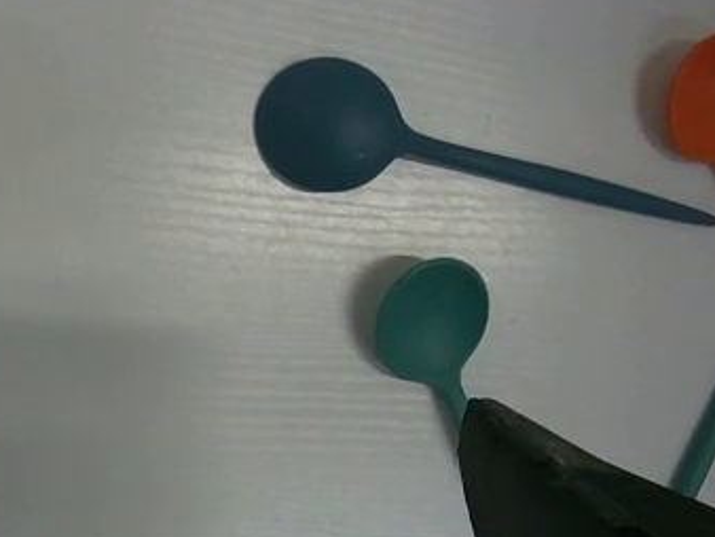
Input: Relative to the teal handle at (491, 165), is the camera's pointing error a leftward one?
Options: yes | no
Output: yes
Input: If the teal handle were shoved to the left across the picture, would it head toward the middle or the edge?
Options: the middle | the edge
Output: the middle
